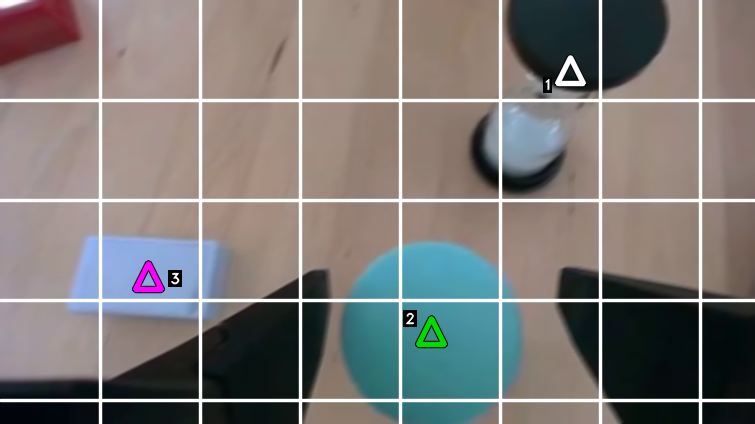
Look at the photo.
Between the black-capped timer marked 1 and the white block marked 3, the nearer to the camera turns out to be the black-capped timer.
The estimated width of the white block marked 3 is 0.035 m.
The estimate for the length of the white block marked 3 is 0.064 m.
